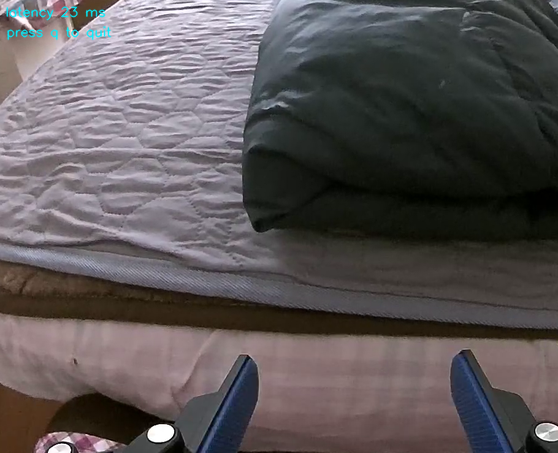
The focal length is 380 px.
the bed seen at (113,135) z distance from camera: 285 millimeters
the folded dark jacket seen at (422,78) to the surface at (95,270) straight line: 203 millimeters
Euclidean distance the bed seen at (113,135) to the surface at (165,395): 207 millimeters
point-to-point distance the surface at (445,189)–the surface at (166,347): 164 millimeters
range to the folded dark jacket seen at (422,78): 150 millimeters
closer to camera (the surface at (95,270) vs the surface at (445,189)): the surface at (445,189)
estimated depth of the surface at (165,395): 188 millimeters
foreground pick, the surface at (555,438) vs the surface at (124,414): the surface at (555,438)
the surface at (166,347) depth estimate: 191 millimeters
